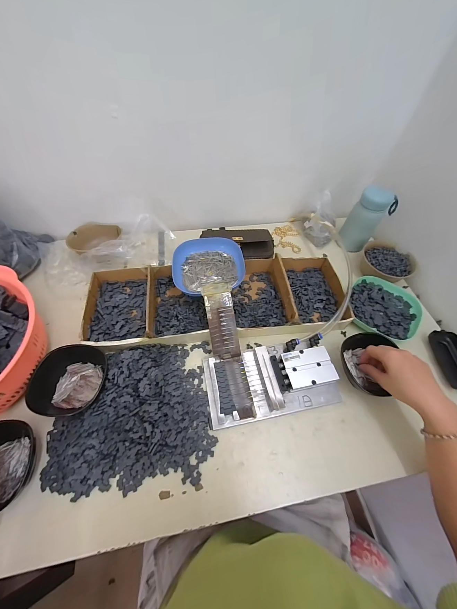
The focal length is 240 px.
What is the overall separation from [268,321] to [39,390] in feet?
1.30

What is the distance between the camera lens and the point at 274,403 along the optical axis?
377 mm

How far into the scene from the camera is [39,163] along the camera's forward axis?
1.731 ft

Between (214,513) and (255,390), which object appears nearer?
(214,513)

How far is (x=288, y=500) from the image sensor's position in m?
0.33

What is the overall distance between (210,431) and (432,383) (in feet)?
1.06

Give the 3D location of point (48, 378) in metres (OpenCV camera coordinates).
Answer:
(-0.289, 0.118, 0.382)

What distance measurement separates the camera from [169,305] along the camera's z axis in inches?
19.21

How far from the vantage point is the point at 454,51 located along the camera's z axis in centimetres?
41.6

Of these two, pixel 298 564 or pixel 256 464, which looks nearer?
pixel 298 564

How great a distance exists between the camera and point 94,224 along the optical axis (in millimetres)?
562

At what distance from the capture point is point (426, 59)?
45.1 centimetres

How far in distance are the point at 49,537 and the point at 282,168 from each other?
2.946ft

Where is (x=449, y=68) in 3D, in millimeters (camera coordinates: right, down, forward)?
(400, -429, 431)

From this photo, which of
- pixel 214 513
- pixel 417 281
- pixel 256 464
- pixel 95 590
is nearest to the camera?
pixel 214 513

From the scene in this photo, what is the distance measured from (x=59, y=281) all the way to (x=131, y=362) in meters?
0.28

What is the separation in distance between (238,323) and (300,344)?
0.13 metres

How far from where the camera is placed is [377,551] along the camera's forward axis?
27.02 inches

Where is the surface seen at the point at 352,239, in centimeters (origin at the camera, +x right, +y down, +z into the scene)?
(30.2, -15.9, 57.8)

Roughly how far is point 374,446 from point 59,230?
0.80 meters

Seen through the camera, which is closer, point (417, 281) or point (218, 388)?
point (218, 388)

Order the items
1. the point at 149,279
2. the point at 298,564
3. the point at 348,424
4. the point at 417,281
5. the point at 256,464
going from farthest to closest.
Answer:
the point at 417,281
the point at 149,279
the point at 348,424
the point at 256,464
the point at 298,564

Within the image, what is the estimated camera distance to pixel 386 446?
37.8 cm
